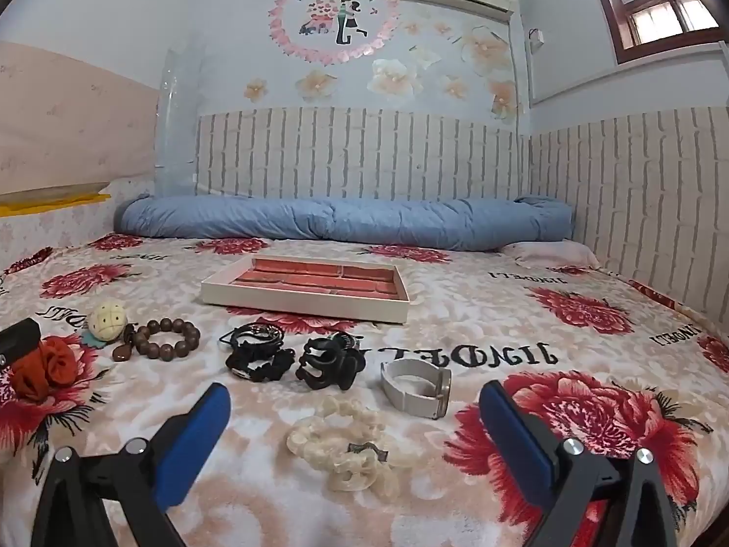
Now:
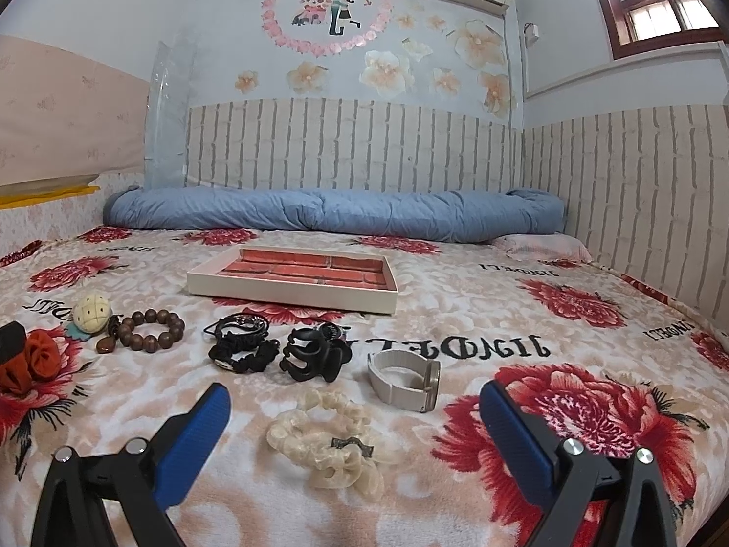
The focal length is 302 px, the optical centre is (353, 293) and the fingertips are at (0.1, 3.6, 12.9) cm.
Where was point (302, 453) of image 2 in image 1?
[322, 457]
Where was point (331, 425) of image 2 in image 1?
[348, 431]
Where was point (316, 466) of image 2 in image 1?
[334, 470]
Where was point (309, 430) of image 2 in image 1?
[327, 436]
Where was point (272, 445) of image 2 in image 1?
[291, 450]
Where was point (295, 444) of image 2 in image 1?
[315, 449]
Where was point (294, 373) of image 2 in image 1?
[310, 381]
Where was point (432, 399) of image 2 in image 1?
[443, 406]
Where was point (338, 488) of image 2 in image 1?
[355, 490]
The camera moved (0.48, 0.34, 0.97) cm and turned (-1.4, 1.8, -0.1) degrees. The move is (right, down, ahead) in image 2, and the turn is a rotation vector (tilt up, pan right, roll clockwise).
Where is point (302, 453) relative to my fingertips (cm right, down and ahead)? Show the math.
In image 1: (322, 457)
Lens distortion: too large to triangulate
Depth ≈ 14.9 cm
Right of the camera ≈ -2.8 cm
Down from the camera ≈ 8.8 cm
Offset = (right, down, depth) - fingertips = (-2.8, 8.8, 14.9) - (0.1, 3.6, 12.9) = (-2.9, 5.2, 2.0) cm
Would the fingertips close on that exact spot? no
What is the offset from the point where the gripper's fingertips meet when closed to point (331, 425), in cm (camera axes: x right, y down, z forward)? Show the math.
In image 1: (348, 431)
Lens distortion: small
Corrected for the turn = (348, 431) rotated by (1.4, -1.8, 0.1) degrees = (338, 422)
Disparity in x = 338 - 331 = 7 px, too small to triangulate
Depth ≈ 18.7 cm
Right of the camera ≈ -1.4 cm
Down from the camera ≈ 8.8 cm
Offset = (right, down, depth) - fingertips = (-1.4, 8.8, 18.7) - (0.1, 3.6, 12.9) = (-1.5, 5.2, 5.8) cm
Would the fingertips close on that exact spot? no
